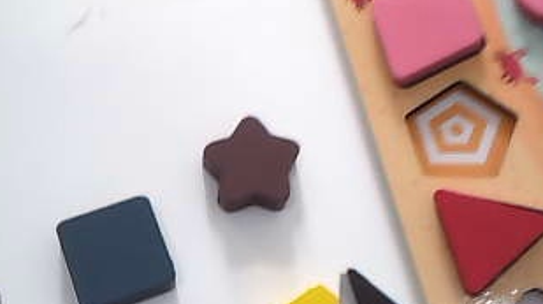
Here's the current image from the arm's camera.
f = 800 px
Width of the navy cube please.
Answer:
3.1 cm
